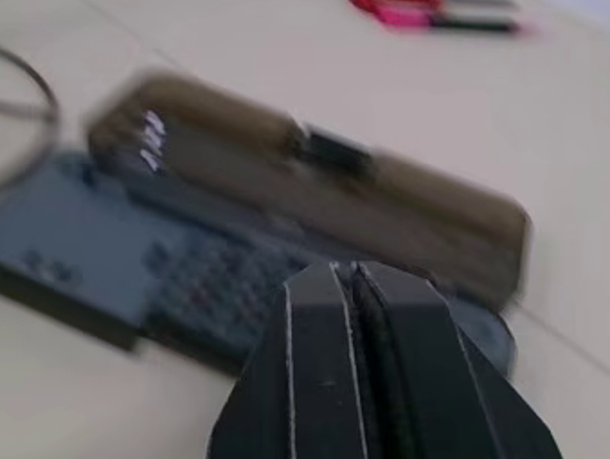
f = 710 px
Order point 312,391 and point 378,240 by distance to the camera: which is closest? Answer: point 312,391
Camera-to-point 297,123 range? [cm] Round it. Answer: 38
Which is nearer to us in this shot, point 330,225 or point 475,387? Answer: point 475,387
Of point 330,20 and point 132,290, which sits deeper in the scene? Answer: point 330,20
